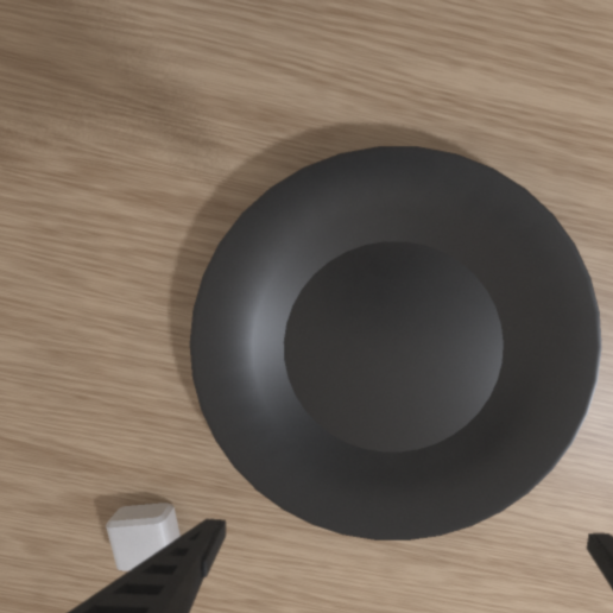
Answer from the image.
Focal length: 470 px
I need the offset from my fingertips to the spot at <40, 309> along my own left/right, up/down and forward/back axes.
21.5 centimetres to the left, 2.4 centimetres up, 17.5 centimetres forward

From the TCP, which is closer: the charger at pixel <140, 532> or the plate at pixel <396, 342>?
The plate

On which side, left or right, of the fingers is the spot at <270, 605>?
Left

